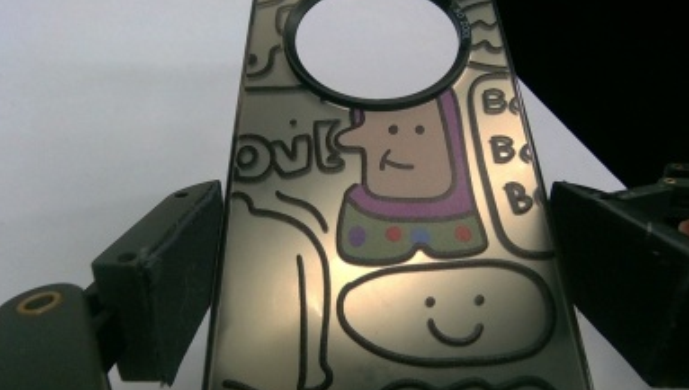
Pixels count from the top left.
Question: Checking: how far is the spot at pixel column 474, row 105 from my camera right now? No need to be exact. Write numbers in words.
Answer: ten centimetres

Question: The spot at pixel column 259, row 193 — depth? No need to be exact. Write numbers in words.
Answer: eight centimetres

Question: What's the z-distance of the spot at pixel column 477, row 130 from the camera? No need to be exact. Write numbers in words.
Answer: nine centimetres

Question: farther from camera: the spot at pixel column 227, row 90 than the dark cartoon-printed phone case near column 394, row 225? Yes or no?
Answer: yes

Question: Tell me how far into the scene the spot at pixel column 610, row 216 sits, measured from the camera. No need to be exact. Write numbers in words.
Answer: seven centimetres

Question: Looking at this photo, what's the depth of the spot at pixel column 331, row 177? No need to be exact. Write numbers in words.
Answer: nine centimetres

